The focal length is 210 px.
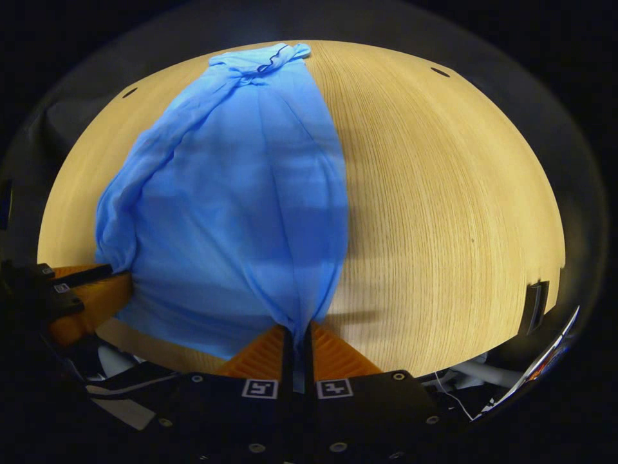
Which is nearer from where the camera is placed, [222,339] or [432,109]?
[222,339]

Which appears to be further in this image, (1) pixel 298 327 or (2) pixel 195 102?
(2) pixel 195 102

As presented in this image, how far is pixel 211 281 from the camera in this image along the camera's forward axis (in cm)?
13.4

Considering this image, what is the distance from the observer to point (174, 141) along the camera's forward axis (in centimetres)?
16.0

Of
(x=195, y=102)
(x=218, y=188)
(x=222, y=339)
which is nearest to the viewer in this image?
(x=222, y=339)

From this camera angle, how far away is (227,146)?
16.3cm

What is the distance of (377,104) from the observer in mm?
192

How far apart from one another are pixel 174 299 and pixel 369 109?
11.23 inches

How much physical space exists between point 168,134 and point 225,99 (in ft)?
0.28

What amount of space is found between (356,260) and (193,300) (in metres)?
0.13

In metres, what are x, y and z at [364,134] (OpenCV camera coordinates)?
(0.056, -0.107, 0.175)

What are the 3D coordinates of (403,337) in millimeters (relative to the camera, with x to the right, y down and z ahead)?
(74, 90, 126)

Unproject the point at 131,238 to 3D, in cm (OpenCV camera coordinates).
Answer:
(-16.1, 0.5, 13.5)

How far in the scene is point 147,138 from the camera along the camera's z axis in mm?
159

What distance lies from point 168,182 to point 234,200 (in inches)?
2.90

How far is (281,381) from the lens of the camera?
0.07m

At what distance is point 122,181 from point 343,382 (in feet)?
0.86

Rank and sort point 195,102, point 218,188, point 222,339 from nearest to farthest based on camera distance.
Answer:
point 222,339 < point 218,188 < point 195,102

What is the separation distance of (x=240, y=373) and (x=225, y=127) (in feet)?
0.74

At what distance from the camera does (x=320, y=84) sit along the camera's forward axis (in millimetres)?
205

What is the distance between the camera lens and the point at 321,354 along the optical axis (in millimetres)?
92

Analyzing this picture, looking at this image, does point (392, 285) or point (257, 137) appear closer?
point (392, 285)

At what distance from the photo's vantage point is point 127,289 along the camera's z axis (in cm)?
12.0
